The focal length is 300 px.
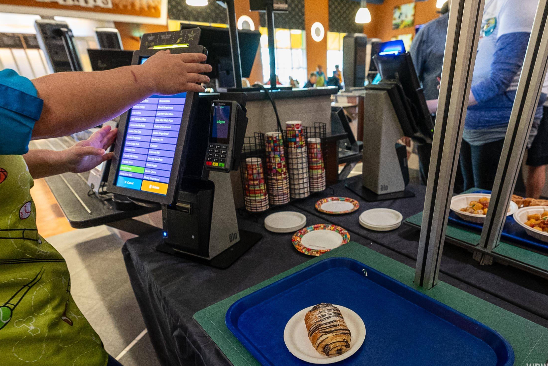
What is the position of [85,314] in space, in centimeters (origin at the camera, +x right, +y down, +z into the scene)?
(-113, 79, 191)

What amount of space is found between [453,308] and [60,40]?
116 inches

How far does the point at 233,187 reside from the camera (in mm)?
1299

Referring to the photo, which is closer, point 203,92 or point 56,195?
point 203,92

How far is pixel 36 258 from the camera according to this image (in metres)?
0.61

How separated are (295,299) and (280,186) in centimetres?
58

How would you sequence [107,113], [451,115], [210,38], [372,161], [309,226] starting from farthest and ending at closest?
[210,38] > [372,161] > [309,226] > [107,113] > [451,115]

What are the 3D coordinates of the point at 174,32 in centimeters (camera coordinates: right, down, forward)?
(-26, -40, 80)

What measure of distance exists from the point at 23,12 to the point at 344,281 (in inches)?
260

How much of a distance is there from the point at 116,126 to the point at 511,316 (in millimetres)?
1366

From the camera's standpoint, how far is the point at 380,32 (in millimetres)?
9660

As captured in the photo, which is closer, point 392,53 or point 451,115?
point 451,115

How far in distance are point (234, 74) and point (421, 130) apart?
922 millimetres

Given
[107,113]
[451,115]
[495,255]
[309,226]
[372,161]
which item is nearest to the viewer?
[451,115]

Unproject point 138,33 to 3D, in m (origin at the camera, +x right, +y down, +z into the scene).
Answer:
(-2.74, -3.04, 6.15)

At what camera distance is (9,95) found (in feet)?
1.49

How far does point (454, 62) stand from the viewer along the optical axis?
0.47 meters

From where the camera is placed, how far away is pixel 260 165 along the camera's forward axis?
112 centimetres

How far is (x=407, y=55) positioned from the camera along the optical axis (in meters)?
1.08

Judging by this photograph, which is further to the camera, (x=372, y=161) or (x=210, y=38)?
(x=210, y=38)

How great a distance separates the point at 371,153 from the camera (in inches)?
50.2

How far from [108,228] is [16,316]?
256cm

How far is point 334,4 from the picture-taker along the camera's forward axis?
872 centimetres
